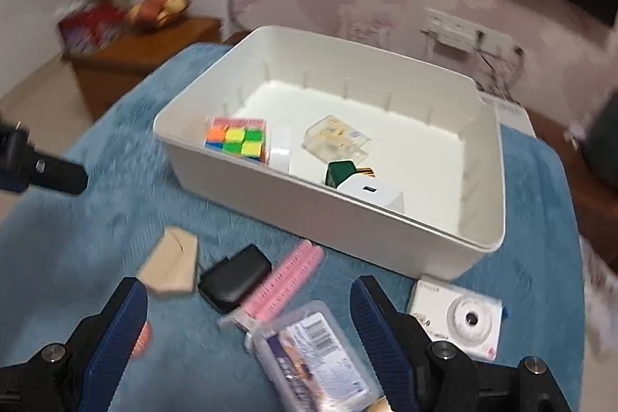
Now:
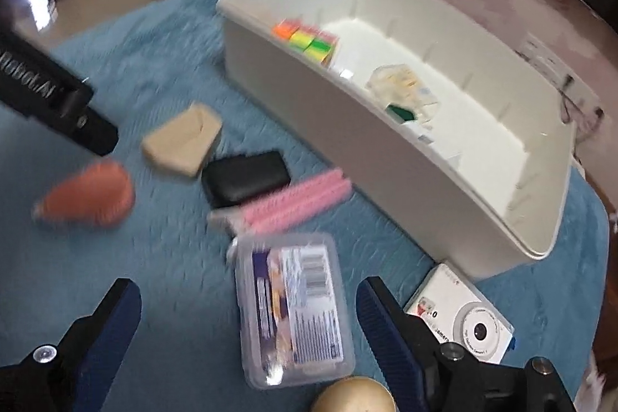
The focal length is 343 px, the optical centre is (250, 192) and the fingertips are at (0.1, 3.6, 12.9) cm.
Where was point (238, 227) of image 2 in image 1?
[245, 323]
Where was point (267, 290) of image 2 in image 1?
[289, 364]
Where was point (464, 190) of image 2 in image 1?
[412, 224]
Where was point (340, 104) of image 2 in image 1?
[286, 189]
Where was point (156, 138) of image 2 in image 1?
[148, 272]
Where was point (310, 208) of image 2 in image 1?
[296, 283]
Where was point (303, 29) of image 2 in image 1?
[233, 124]
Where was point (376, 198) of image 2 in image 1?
[346, 250]
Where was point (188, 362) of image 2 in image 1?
out of view
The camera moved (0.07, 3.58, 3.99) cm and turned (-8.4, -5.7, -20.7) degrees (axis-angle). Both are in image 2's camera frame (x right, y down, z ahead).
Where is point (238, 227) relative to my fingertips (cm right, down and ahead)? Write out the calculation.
Same point in image 1: (245, 323)
Lens distortion: too large to triangulate
Estimated depth ~ 21.3 cm
Right of the camera = (x - centre x) * depth / focal length = (238 - 250) * 21.3 / 343 = -0.7 cm
Down from the camera = (y - centre y) * depth / focal length = (227 - 192) * 21.3 / 343 = 2.2 cm
Offset = (right, down, depth) - fingertips = (-0.7, 2.2, 21.3) - (0.1, 3.6, 12.9) = (-0.8, -1.4, 8.4) cm
Between the fingers? no
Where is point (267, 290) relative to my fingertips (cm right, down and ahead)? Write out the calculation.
Same point in image 1: (289, 364)
Lens distortion: too large to triangulate
Estimated depth ~ 18.2 cm
Right of the camera ~ 0.9 cm
Down from the camera ~ 5.4 cm
Offset = (right, down, depth) - fingertips = (0.9, 5.4, 18.2) - (0.1, 3.6, 12.9) = (0.8, 1.8, 5.3) cm
Between the fingers? no
